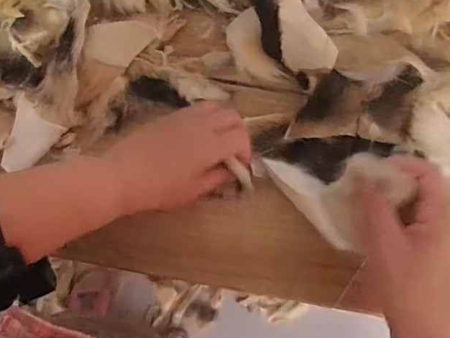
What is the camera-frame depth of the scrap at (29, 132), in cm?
43.2
